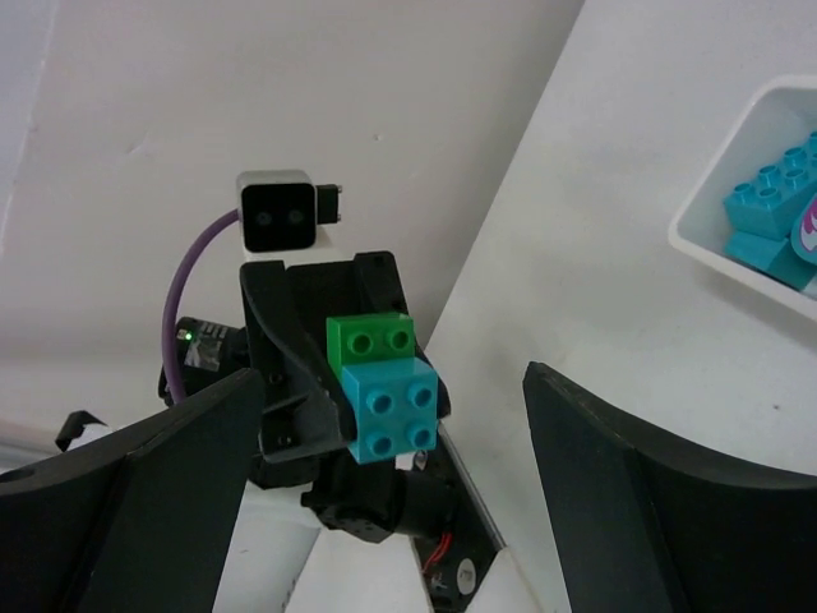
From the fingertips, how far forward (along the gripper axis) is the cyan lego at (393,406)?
Roughly 0.8 centimetres ahead of the tips.
